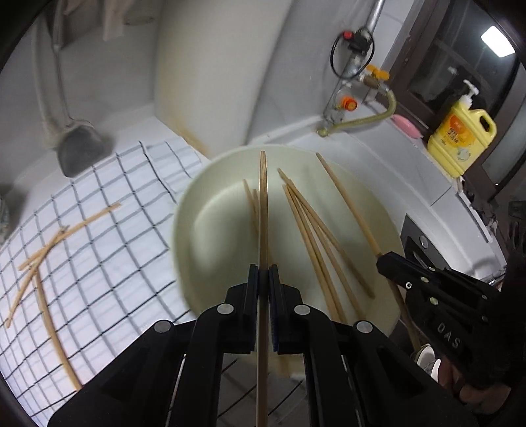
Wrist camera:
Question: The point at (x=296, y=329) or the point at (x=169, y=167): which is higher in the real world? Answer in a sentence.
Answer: The point at (x=296, y=329) is higher.

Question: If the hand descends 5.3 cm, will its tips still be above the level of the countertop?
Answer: Yes.

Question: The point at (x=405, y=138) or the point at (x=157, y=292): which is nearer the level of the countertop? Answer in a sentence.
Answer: The point at (x=157, y=292) is lower.

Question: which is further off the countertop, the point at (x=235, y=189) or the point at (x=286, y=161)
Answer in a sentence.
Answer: The point at (x=286, y=161) is higher.

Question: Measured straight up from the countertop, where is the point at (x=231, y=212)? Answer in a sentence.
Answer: It's 2.4 cm up.

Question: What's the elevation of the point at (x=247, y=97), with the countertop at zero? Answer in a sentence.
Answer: It's 13.9 cm up.

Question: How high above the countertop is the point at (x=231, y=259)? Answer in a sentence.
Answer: It's 2.3 cm up.

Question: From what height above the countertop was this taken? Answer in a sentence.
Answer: The camera is at 24.4 cm.

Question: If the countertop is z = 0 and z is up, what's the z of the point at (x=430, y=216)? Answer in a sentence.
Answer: Its height is 2.9 cm.

